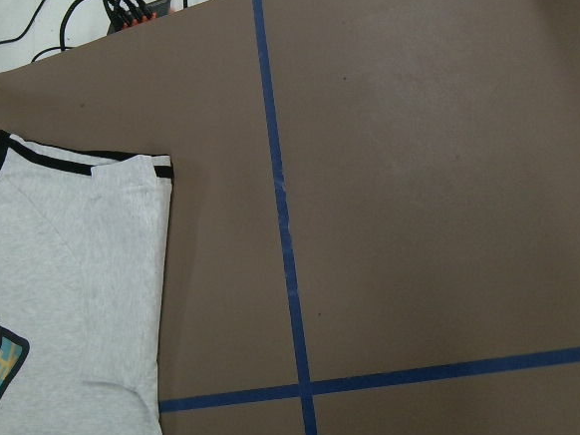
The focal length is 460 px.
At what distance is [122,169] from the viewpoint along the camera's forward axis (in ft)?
1.47

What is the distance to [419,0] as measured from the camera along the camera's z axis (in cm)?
42.2

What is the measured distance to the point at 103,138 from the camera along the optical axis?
497mm

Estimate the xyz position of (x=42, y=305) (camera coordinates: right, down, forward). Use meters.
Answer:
(-0.249, 0.089, 0.468)

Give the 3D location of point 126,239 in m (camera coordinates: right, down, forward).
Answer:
(-0.156, 0.021, 0.442)

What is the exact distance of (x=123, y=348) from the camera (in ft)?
1.37

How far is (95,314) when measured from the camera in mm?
443

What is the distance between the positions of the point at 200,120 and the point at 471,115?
0.838 ft

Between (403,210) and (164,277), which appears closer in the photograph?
(403,210)

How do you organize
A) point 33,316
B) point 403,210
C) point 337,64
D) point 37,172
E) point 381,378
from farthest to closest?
point 37,172
point 33,316
point 337,64
point 403,210
point 381,378

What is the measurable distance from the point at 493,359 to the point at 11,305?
1.509ft

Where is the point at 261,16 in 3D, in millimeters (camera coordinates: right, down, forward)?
(-29, -205, 470)

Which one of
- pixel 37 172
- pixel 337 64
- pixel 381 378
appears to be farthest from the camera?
pixel 37 172

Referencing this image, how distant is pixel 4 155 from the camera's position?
52.4 cm

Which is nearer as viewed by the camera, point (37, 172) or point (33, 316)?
point (33, 316)

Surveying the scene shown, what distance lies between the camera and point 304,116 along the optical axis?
430 millimetres

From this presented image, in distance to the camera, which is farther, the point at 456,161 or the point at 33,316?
the point at 33,316

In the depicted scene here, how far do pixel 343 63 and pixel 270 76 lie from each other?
0.07m

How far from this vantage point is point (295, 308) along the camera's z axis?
15.39 inches

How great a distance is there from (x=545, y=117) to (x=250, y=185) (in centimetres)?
25.5

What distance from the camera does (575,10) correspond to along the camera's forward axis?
1.235 ft

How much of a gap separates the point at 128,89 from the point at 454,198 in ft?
1.17

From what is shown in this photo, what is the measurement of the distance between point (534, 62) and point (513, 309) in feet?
0.67
